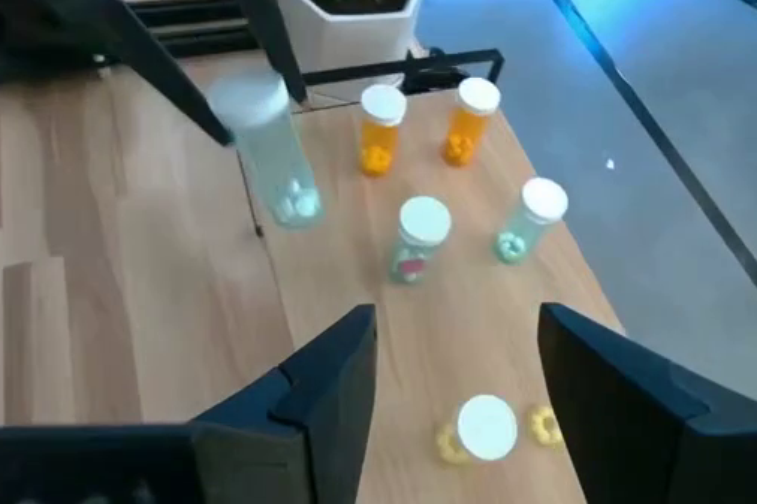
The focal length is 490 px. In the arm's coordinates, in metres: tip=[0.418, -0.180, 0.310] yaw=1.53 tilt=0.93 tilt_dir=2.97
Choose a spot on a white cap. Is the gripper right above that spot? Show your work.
White cap: at (382, 97)
Spot straight below the gripper: (385, 444)
Error right in the image ≈ -0.016 m
Error up in the image ≈ 0.178 m
Image right, in the arm's axes = (cos(yaw), sin(yaw)) = (cos(1.53), sin(1.53)) = (0.041, 0.999)
Image up, in the arm's axes = (-sin(yaw), cos(yaw)) = (-0.999, 0.041)
Move = error right * image right + error up * image up = -0.016 * (0.041, 0.999) + 0.178 * (-0.999, 0.041) = (-0.178, -0.009) m
Goal = tip + move = (0.418, -0.180) + (-0.178, -0.009) = (0.240, -0.189) m
Distance to move = sqrt((-0.178)^2 + (-0.009)^2) = 0.178 m
Lined up (within 0.02 m)? 0.178 >= 0.02, so no
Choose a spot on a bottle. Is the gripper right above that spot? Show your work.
Bottle: at (249, 97)
Spot straight below the gripper: (385, 444)
Error right in the image ≈ -0.067 m
Error up in the image ≈ 0.086 m
Image right, in the arm's axes = (cos(yaw), sin(yaw)) = (cos(1.53), sin(1.53)) = (0.041, 0.999)
Image up, in the arm's axes = (-sin(yaw), cos(yaw)) = (-0.999, 0.041)
Move = error right * image right + error up * image up = -0.067 * (0.041, 0.999) + 0.086 * (-0.999, 0.041) = (-0.089, -0.063) m
Goal = tip + move = (0.418, -0.180) + (-0.089, -0.063) = (0.329, -0.243) m
Distance to move = sqrt((-0.089)^2 + (-0.063)^2) = 0.109 m
Lined up (within 0.02 m)? 0.109 >= 0.02, so no
